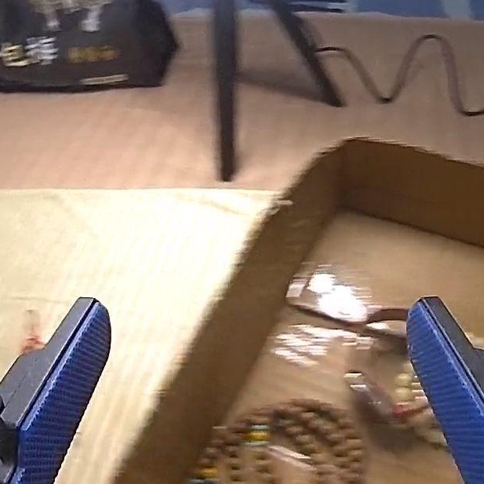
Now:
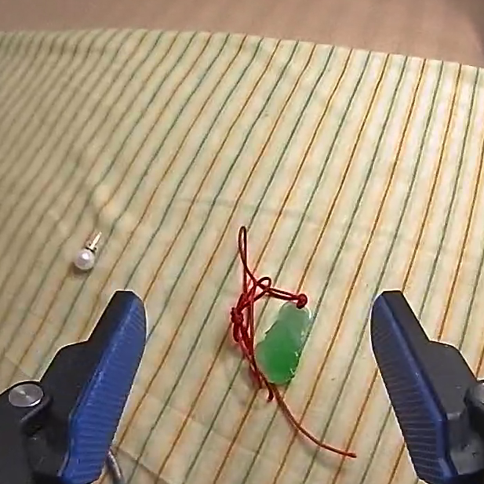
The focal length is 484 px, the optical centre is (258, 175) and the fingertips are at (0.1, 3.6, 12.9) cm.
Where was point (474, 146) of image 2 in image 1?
[178, 246]
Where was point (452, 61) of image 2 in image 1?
[178, 187]
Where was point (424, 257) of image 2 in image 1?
[133, 321]
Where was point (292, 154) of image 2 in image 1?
[67, 266]
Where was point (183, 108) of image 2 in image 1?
[14, 242]
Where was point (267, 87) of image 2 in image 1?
[60, 223]
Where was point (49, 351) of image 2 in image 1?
out of view
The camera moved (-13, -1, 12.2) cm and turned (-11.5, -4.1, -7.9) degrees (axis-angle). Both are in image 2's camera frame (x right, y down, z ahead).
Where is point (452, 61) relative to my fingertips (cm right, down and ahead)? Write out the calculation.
Same point in image 1: (178, 187)
Lens distortion: large, but it has little effect on this depth
Without the rotation = (178, 187) rotated by (11.5, 4.1, 7.9) degrees = (218, 81)
Disparity in x = 218 - 452 = -234 px
Pixels from centre = 218 - 258 = -40 px
Depth = (focal length * move right - pixels from centre * move ahead) / disparity = (484 * (-13) - (-40) * 12.2) / (-234) = (-6292 - (-488)) / (-234) = -5804 / (-234) = 24.8 cm
Right of the camera ~ 10.8 cm
Down from the camera ~ -6.3 cm
From the fingertips = (right, down, depth) - fingertips = (10.8, -6.3, 24.8) - (0.1, 3.6, 12.9) = (10.7, -9.9, 11.9) cm
Between the fingers? no
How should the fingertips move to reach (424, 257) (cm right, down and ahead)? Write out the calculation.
Same point in image 1: (133, 321)
Lens distortion: too large to triangulate
Depth ~ 17.9 cm
Right of the camera ~ 6.5 cm
Down from the camera ~ 3.2 cm
From the fingertips = (right, down, depth) - fingertips = (6.5, 3.2, 17.9) - (0.1, 3.6, 12.9) = (6.4, -0.4, 5.0) cm
Between the fingers? no
